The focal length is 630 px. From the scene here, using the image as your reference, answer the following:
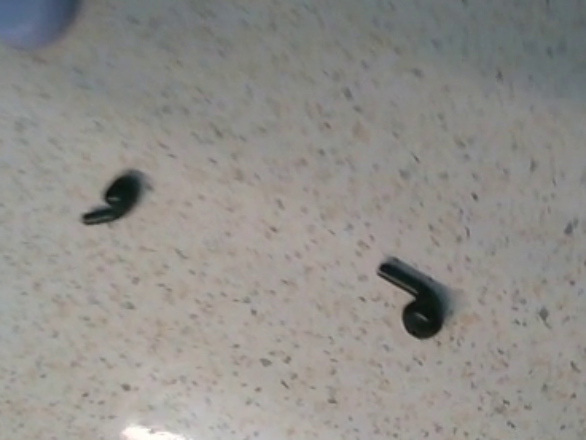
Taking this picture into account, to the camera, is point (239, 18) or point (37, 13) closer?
point (239, 18)

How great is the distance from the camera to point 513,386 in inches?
8.63

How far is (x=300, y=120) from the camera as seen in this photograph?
0.256m

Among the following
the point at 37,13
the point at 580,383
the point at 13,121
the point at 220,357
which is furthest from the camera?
the point at 13,121

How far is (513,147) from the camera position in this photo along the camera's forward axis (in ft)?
0.735

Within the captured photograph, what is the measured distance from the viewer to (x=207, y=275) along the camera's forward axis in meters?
0.269

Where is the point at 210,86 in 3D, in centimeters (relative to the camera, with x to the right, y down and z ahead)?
(-3.5, -5.7, 27.3)

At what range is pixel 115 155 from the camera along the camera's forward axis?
29.0cm

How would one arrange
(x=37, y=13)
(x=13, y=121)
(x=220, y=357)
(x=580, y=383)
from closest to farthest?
(x=580, y=383) → (x=220, y=357) → (x=37, y=13) → (x=13, y=121)

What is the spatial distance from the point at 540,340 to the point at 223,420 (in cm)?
13.3

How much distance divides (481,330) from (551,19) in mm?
115

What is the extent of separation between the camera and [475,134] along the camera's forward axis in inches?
9.04

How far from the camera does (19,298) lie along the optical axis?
307 mm

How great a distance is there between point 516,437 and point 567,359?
0.034 meters

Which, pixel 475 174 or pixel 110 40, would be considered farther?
pixel 110 40

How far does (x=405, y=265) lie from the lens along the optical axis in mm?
237

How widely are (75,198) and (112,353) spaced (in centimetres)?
7.4

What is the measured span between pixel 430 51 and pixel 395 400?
0.134 meters

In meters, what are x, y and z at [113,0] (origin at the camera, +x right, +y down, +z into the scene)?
(-0.083, -0.101, 0.295)

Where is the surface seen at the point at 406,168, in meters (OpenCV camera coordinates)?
(0.044, -0.020, 0.239)

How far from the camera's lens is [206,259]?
27.0 centimetres

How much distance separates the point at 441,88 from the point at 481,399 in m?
0.117

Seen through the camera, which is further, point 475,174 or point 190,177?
point 190,177
